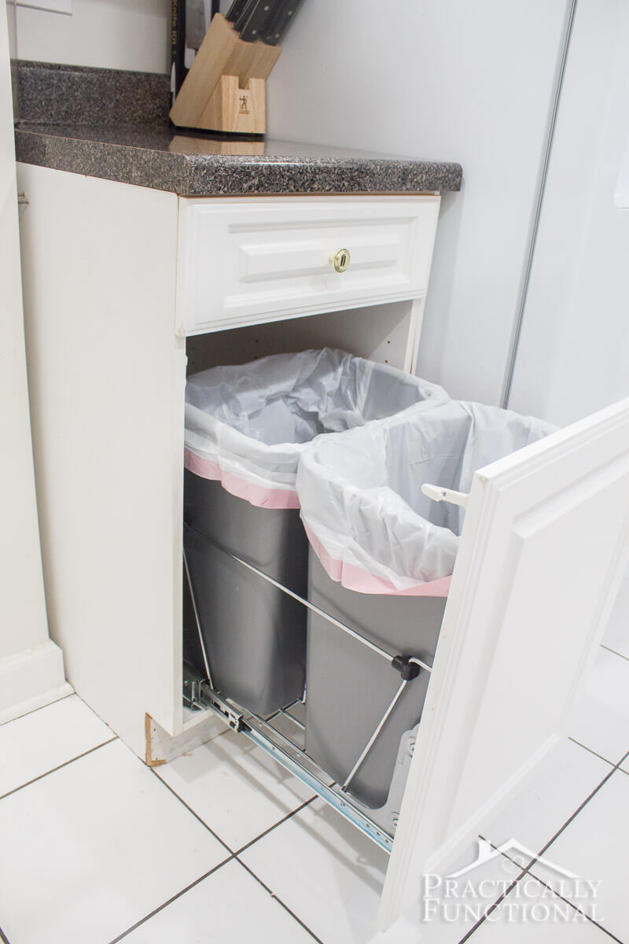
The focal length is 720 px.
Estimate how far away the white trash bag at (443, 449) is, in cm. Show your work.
Endpoints: (320, 437), (544, 437)
True size ≈ 28.5 cm
Apparent size = 544 - 320 = 224 px
Distance = focal length * true size / apparent size = 720 * 28.5 / 224 = 91.6 cm
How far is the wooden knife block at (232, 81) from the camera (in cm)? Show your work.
Endpoints: (225, 18), (175, 126)
True size ≈ 21.9 cm
Apparent size = sqrt((225 - 175)^2 + (126 - 18)^2) = 119 px
Distance = focal length * true size / apparent size = 720 * 21.9 / 119 = 132.5 cm
